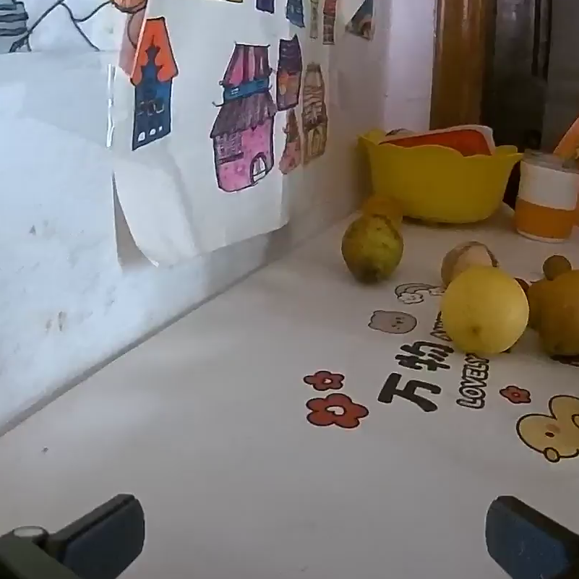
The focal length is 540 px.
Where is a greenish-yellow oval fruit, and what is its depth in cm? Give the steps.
Location: (370, 245)
Opposite edges: (345, 261), (400, 234)
Apparent span = √((400 − 345)² + (261 − 234)²) = 61 px
Physical span ≈ 5.2 cm
Distance from the camera = focal length × physical span / apparent span = 540 × 5.2 / 61 = 46.0 cm
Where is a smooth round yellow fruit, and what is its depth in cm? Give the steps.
Location: (483, 311)
Opposite edges: (463, 271), (505, 351)
Apparent span = √((505 − 463)² + (351 − 271)²) = 90 px
Physical span ≈ 5.6 cm
Distance from the camera = focal length × physical span / apparent span = 540 × 5.6 / 90 = 33.6 cm
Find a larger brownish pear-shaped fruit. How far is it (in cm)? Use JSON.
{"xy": [570, 311], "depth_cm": 31.7}
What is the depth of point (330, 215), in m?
0.60
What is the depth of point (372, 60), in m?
0.64
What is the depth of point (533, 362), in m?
0.33
